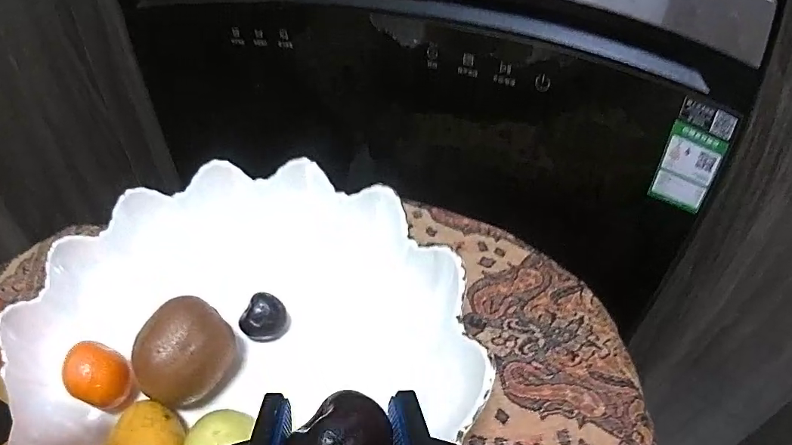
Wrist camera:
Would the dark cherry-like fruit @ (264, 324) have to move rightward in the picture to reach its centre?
yes

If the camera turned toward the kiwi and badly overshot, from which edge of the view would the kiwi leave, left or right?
right

